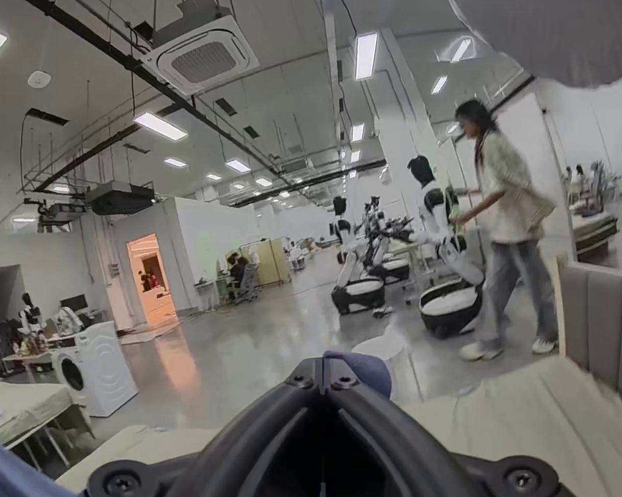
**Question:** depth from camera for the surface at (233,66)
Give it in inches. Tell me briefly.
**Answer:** The surface at (233,66) lies at roughly 114.2 in from the camera.

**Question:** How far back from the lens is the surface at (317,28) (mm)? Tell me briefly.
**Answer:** Relative to the camera, the surface at (317,28) sits at a depth of 4946 mm.

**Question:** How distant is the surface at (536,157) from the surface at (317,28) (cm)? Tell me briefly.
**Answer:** The surface at (317,28) and the surface at (536,157) are 515.2 cm apart.

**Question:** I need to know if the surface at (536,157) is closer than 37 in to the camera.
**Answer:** No.

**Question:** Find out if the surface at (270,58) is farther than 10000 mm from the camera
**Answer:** No.

